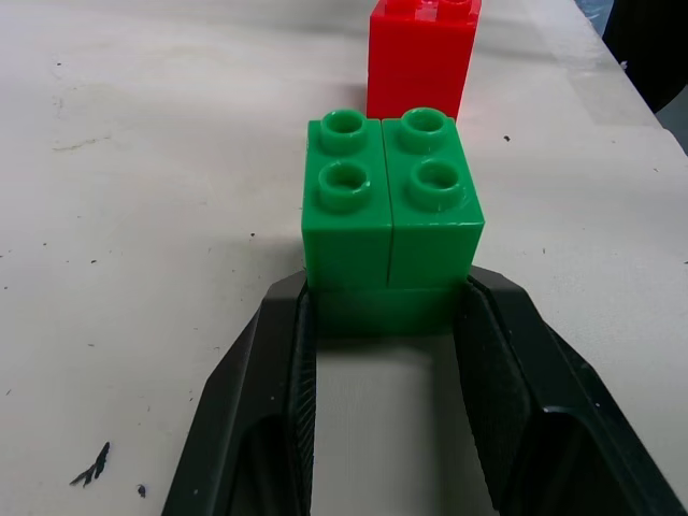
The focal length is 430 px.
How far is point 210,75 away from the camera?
171mm

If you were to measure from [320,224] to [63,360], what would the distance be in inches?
2.64

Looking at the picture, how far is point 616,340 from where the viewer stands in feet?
0.314

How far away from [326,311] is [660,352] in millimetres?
76

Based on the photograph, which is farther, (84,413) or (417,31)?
(417,31)

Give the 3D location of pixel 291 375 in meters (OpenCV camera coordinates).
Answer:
(-0.008, 0.019, 0.068)

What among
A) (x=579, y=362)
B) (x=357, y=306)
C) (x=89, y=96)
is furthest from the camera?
(x=89, y=96)

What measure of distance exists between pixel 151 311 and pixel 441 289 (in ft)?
0.222

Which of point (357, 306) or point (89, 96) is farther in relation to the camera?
point (89, 96)

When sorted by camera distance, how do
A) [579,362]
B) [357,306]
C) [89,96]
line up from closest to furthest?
1. [579,362]
2. [357,306]
3. [89,96]

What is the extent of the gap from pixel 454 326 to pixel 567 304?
0.098 ft

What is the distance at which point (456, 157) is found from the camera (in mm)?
89

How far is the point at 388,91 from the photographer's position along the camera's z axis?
0.440ft

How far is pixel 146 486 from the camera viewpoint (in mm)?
77

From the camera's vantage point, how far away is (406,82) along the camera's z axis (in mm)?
131

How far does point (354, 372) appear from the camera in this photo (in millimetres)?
89

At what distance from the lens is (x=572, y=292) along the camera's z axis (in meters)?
0.103

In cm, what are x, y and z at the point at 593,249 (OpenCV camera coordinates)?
(6.8, -0.2, 11.4)

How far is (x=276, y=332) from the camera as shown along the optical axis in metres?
0.076

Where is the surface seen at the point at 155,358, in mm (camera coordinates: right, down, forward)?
(-42, 22, 93)

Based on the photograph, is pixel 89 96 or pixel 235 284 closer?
pixel 235 284

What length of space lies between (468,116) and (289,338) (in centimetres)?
12.1

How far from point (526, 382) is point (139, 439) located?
73 millimetres
